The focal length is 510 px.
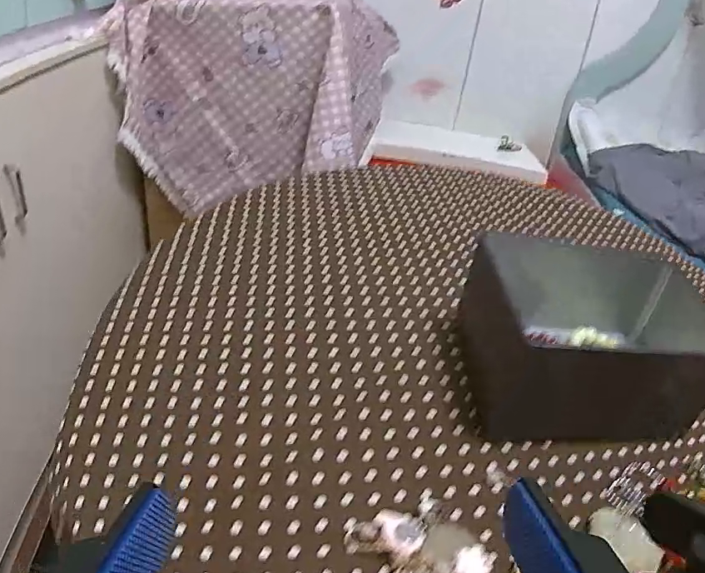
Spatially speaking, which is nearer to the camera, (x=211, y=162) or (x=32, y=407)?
(x=32, y=407)

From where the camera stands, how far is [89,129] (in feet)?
2.90

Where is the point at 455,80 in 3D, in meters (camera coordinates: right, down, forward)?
(0.353, -0.715, 1.654)

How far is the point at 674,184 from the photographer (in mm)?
1304

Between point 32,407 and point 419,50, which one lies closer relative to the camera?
point 32,407

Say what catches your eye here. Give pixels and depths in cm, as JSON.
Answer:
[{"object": "round polka-dot table", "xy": [285, 355], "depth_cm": 27.6}]

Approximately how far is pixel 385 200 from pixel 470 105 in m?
1.43

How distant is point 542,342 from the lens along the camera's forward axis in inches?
8.06

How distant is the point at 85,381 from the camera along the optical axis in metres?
0.24

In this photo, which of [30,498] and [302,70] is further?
[302,70]

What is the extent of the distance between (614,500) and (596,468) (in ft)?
0.07

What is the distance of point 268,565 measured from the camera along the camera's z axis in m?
0.18

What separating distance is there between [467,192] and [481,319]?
0.25 metres

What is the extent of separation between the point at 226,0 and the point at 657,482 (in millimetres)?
1053

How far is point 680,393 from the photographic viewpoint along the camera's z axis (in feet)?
0.75

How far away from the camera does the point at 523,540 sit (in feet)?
0.32

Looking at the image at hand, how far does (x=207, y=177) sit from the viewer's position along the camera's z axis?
110.5cm

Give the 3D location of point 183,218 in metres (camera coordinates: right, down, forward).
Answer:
(-0.406, -0.172, 1.199)
